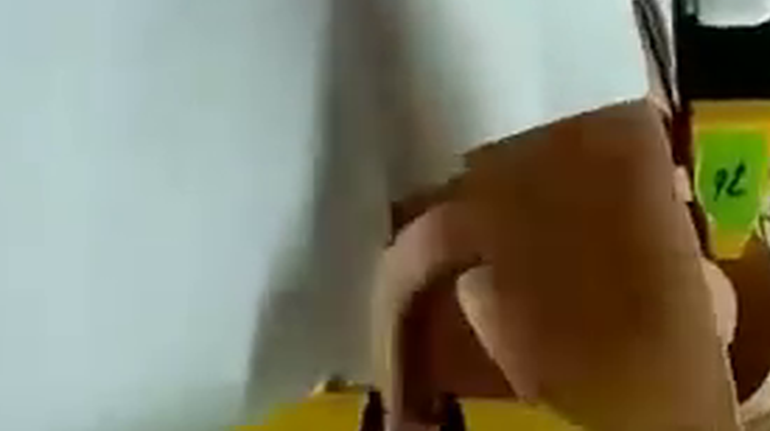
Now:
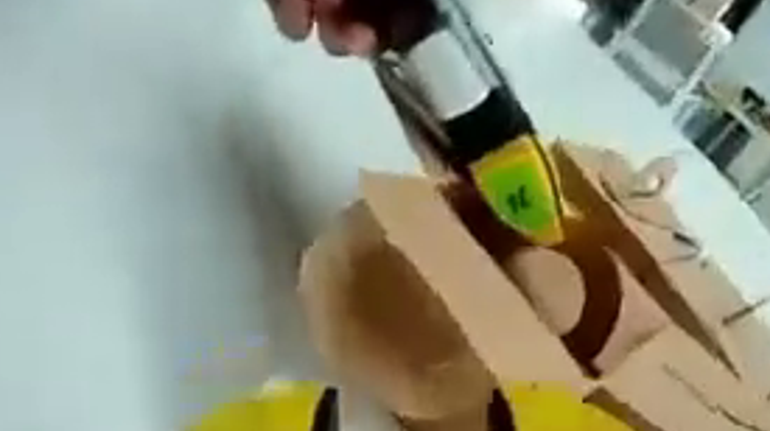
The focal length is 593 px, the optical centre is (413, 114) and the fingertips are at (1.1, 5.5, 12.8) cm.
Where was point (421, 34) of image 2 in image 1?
out of view
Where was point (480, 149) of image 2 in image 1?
[718, 90]
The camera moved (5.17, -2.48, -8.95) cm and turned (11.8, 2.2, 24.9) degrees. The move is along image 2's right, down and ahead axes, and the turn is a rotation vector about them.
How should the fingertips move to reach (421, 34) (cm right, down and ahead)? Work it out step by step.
In image 1: out of view, so can't triangulate
Estimated depth ≈ 22.7 cm
Right of the camera = (x - centre x) × depth / focal length = (421 - 413) × 22.7 / 593 = 0.3 cm
Down from the camera = (y - centre y) × depth / focal length = (34 - 114) × 22.7 / 593 = -3.1 cm
Offset = (right, down, depth) - fingertips = (0.3, -3.1, 22.7) - (1.1, 5.5, 12.8) = (-0.8, -8.6, 9.9) cm
Would the fingertips close on that exact spot? no
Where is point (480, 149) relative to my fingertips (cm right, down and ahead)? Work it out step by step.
In image 1: (718, 90)
Lens distortion: too large to triangulate
Estimated depth ≈ 23.3 cm
Right of the camera = (x - centre x) × depth / focal length = (480 - 413) × 23.3 / 593 = 2.6 cm
Down from the camera = (y - centre y) × depth / focal length = (149 - 114) × 23.3 / 593 = 1.4 cm
Offset = (right, down, depth) - fingertips = (2.6, 1.4, 23.3) - (1.1, 5.5, 12.8) = (1.5, -4.1, 10.5) cm
Would the fingertips close on that exact spot? no
